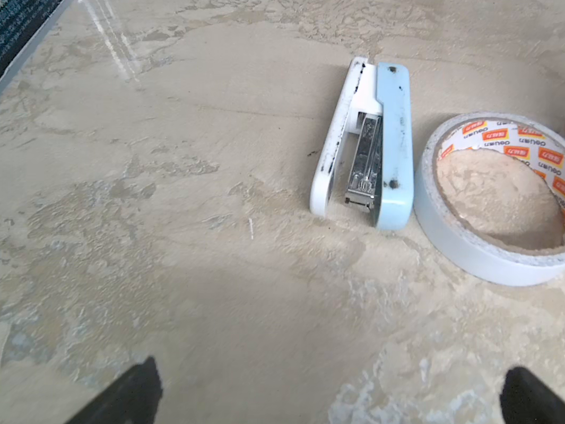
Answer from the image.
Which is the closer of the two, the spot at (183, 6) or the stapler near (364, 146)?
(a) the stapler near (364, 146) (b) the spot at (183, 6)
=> (a)
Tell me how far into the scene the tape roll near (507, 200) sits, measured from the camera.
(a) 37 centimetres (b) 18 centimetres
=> (b)
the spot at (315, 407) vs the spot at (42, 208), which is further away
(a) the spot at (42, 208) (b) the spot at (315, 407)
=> (a)
